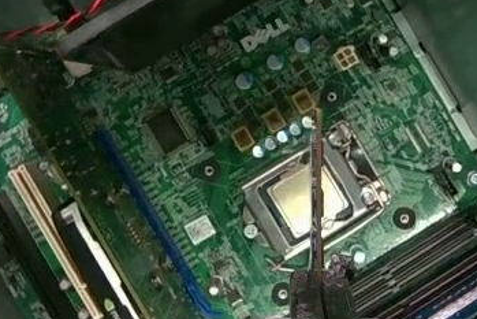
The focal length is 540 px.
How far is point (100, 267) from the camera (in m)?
0.210
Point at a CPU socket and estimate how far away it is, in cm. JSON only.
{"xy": [279, 193], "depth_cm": 27.9}
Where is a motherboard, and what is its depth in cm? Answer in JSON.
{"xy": [152, 186], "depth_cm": 28.1}
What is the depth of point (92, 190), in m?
0.224
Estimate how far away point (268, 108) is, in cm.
28.5
